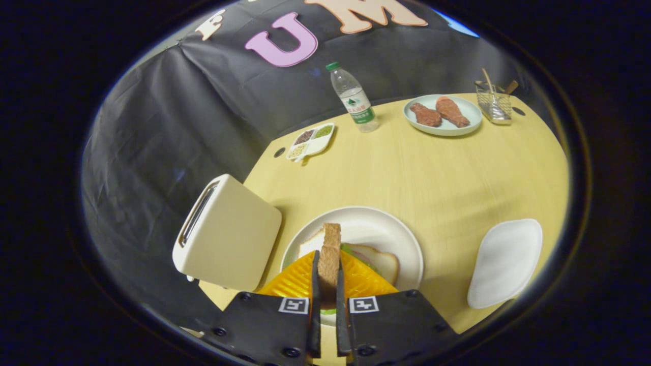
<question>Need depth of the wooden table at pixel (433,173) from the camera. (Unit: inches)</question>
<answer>9.9</answer>
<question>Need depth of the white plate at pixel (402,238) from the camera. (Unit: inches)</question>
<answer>7.9</answer>
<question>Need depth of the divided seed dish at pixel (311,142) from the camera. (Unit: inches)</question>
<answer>19.5</answer>
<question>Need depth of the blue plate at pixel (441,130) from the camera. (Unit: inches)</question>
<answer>10.6</answer>
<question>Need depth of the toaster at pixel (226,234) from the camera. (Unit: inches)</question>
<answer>8.6</answer>
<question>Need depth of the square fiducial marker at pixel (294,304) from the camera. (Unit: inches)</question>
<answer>2.5</answer>
